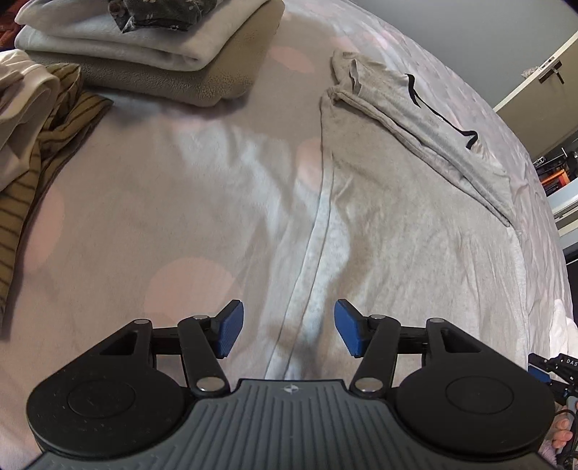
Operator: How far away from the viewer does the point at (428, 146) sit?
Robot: approx. 32.8 centimetres
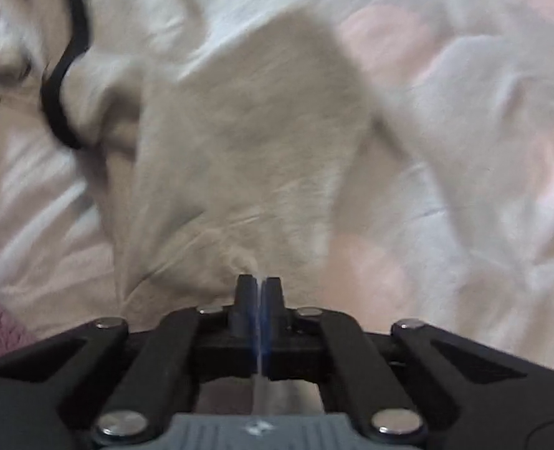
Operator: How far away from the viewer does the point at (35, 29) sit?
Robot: approx. 26.2 centimetres
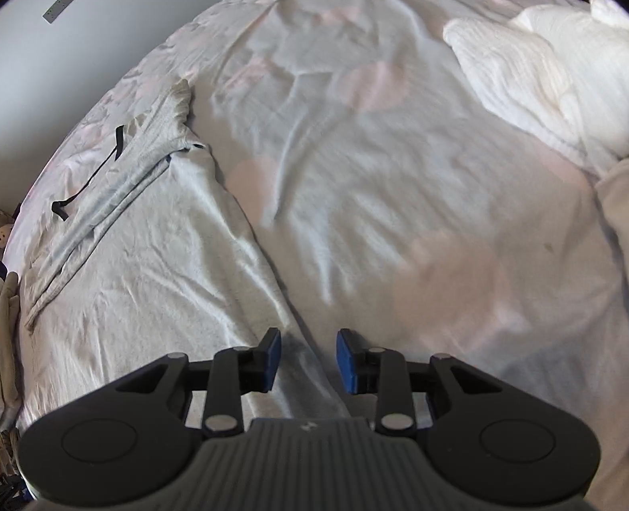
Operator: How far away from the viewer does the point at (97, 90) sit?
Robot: approx. 111.5 centimetres
